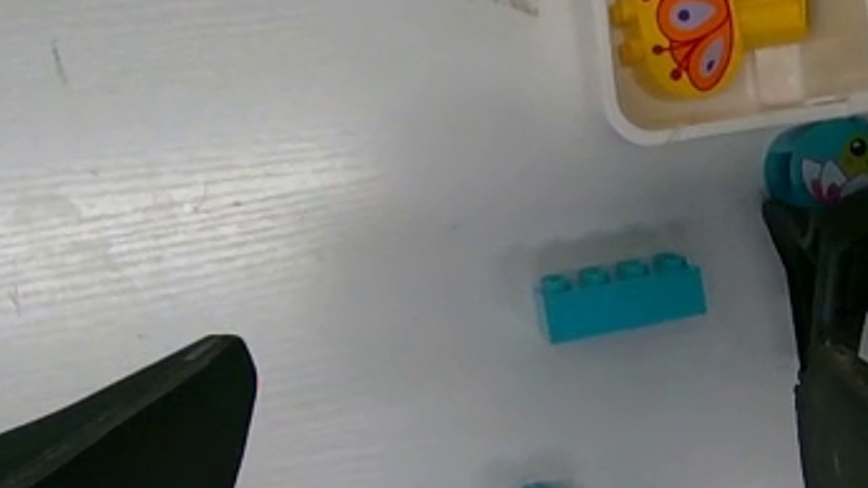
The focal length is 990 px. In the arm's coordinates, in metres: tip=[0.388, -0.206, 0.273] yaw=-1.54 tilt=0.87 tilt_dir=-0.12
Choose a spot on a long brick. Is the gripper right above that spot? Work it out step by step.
Long brick: at (622, 293)
Where the gripper would land: (428, 279)
Gap right in the picture ≈ 0.074 m
Gap up in the picture ≈ -0.004 m
Picture right, in the arm's axes = (cos(yaw), sin(yaw)) = (cos(-1.54), sin(-1.54)) = (0.031, -1.000)
Picture up, in the arm's axes = (-sin(yaw), cos(yaw)) = (1.000, 0.031)
Move = gap right × picture right + gap up × picture up = 0.074 × (0.031, -1.000) + (-0.004) × (1.000, 0.031) = (-0.002, -0.074) m
Goal = tip + move = (0.388, -0.206) + (-0.002, -0.074) = (0.386, -0.280) m
Distance to move = √((-0.002)² + (-0.074)²) = 0.074 m
Lined up (within 0.02 m)? 0.074 ≥ 0.02, so no
